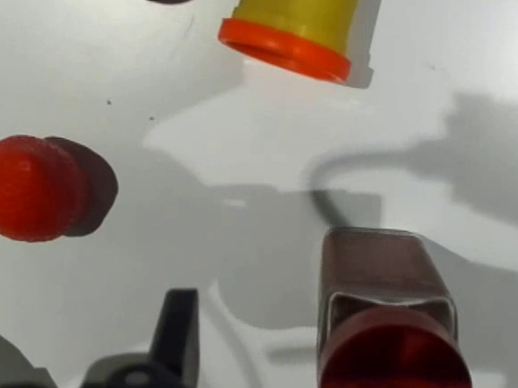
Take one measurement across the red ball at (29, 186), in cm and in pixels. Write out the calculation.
Physical span ≈ 4.1 cm
Opposite edges: (18, 239), (40, 138)
Apparent span = sqrt((40 - 18)^2 + (239 - 138)^2) = 103 px
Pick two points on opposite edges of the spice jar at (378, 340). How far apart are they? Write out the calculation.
Physical span ≈ 4.2 cm
Opposite edges: (318, 340), (456, 340)
Apparent span = 456 - 318 = 138 px
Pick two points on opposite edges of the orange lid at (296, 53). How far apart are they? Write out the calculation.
Physical span ≈ 4.9 cm
Opposite edges: (219, 28), (349, 71)
Apparent span = sqrt((349 - 219)^2 + (71 - 28)^2) = 137 px
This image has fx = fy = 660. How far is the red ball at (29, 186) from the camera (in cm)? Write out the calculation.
Depth = focal length * physical span / apparent span = 660 * 4.1 / 103 = 26.3 cm
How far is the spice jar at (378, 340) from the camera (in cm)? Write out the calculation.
Depth = focal length * physical span / apparent span = 660 * 4.2 / 138 = 20.1 cm
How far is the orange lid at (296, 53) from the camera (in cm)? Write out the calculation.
Depth = focal length * physical span / apparent span = 660 * 4.9 / 137 = 23.6 cm
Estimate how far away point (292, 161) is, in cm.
28.6
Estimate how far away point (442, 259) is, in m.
0.292
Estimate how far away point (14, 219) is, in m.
0.258
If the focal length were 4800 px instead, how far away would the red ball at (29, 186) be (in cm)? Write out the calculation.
Depth = focal length * physical span / apparent span = 4800 * 4.1 / 103 = 191.1 cm
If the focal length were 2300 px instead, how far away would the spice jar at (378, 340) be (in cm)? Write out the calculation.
Depth = focal length * physical span / apparent span = 2300 * 4.2 / 138 = 70.0 cm
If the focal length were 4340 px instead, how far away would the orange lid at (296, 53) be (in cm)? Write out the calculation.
Depth = focal length * physical span / apparent span = 4340 * 4.9 / 137 = 155.2 cm
